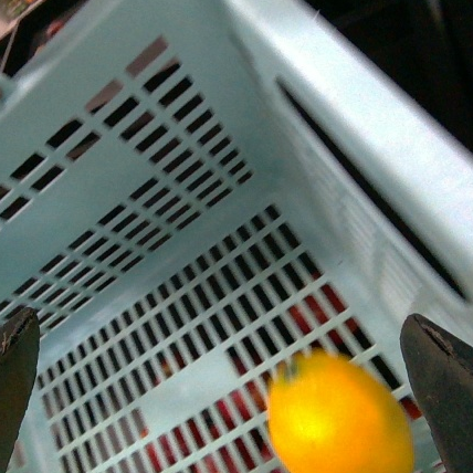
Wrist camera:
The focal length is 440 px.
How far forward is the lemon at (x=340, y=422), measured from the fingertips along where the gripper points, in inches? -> About 2.8 inches.
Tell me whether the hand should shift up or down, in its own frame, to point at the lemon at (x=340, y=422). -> The gripper should go down.
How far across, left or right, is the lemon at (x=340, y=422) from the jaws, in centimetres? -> 7.4 centimetres to the right, more or less.
